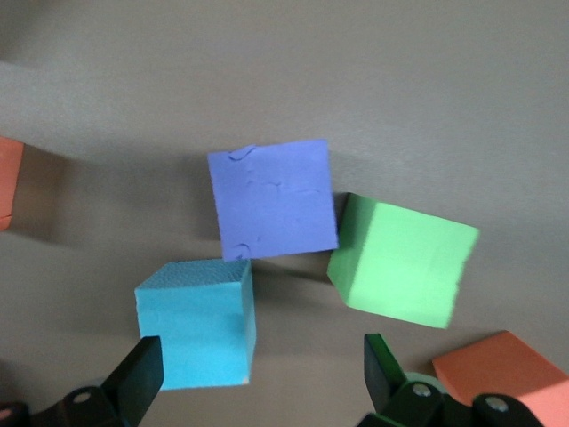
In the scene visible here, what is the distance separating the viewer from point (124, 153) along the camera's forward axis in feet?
0.770

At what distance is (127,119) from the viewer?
9.12 inches

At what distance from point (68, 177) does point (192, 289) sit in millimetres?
130

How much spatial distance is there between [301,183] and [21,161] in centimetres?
19.9

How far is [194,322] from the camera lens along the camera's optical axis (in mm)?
189

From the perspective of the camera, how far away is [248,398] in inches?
10.22

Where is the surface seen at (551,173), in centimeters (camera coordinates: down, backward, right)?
(-3.0, -24.1, 18.8)

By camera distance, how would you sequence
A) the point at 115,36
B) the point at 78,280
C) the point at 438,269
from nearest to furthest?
1. the point at 438,269
2. the point at 115,36
3. the point at 78,280

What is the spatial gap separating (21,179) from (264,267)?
0.587ft

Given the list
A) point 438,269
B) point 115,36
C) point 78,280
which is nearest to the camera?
point 438,269

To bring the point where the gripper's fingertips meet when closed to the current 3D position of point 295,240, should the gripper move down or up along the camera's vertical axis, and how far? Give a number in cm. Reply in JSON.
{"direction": "up", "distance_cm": 4.6}

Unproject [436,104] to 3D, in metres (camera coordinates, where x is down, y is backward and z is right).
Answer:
(-0.075, -0.234, 0.102)

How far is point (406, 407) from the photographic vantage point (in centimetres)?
9.6

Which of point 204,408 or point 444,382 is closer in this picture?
point 444,382

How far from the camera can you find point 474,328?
255 mm

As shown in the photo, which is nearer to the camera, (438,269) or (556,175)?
(438,269)

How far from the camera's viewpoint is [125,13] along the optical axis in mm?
223

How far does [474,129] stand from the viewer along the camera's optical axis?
0.775 ft

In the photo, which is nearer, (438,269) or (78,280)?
(438,269)

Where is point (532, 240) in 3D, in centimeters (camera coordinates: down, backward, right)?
(1.9, -24.7, 17.8)

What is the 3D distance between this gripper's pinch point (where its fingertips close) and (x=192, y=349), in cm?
5.2

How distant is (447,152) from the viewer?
23.8cm

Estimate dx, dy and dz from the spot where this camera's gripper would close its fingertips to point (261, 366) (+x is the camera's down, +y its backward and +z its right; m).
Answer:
(0.054, -0.093, -0.008)

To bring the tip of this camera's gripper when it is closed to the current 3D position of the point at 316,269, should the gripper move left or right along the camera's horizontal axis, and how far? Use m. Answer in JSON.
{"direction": "right", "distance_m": 0.033}

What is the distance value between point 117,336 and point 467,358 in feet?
0.833

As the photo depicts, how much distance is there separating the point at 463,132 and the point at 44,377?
1.157 feet

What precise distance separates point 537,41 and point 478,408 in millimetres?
246
